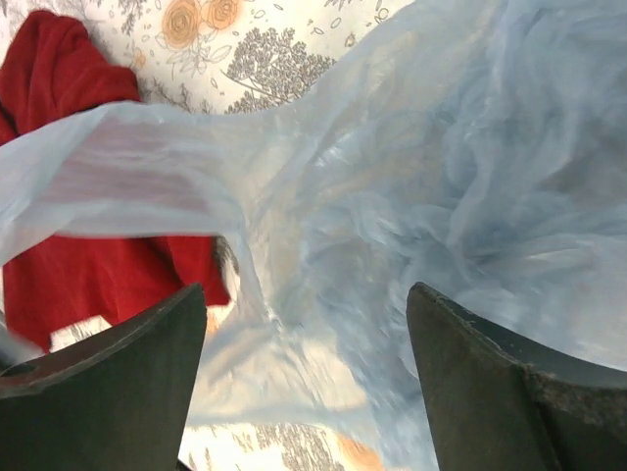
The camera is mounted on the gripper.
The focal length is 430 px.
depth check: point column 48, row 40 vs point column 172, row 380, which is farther point column 48, row 40
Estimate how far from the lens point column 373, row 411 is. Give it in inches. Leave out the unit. 10.0
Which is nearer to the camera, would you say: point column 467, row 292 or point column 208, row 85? point column 467, row 292
